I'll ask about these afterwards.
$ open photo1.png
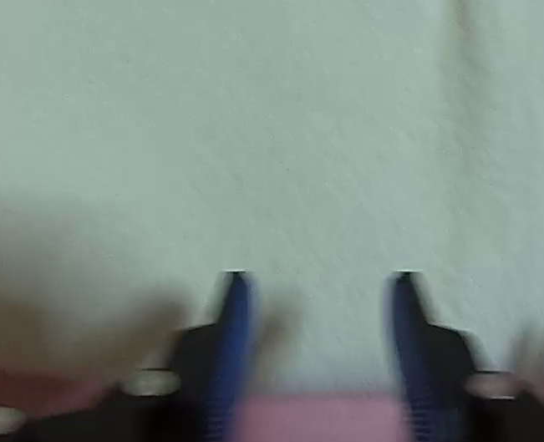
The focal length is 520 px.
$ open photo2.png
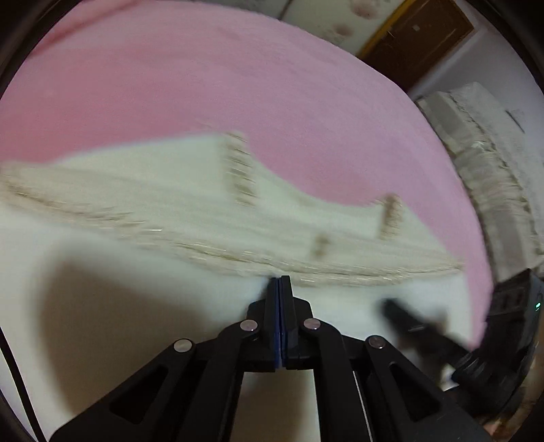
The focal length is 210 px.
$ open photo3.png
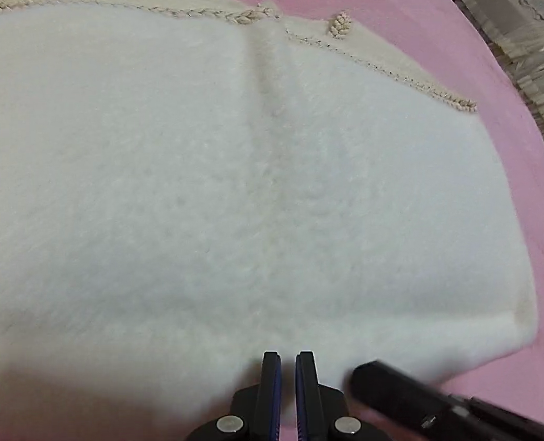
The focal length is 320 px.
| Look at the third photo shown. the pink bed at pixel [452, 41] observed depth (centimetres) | 60 |
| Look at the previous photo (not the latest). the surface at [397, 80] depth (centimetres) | 176 |
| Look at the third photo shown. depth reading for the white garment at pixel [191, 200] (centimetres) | 15 |
